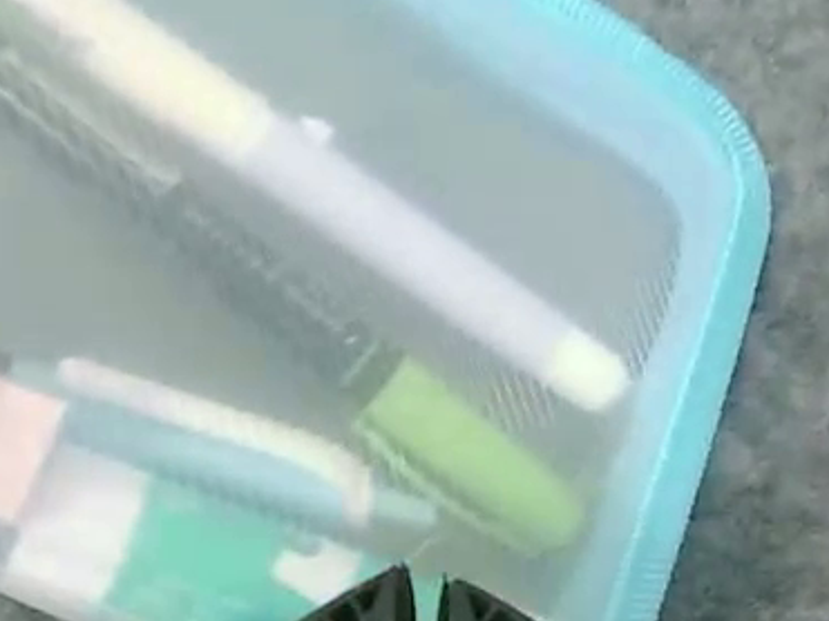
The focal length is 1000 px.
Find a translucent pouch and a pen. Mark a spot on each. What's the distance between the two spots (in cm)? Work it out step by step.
Translucent pouch: at (240, 262), depth ≈ 16.7 cm
Pen: at (150, 68), depth ≈ 17.0 cm
Gap in the image plane ≈ 3.7 cm
Depth gap = 17.0 - 16.7 = 0.3 cm
Distance = sqrt(gap in the image plane^2 + depth gap^2) = sqrt(3.7^2 + 0.3^2) = 3.7 cm
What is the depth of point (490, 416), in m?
0.169
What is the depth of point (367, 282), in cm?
17.0
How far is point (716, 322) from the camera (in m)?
0.179
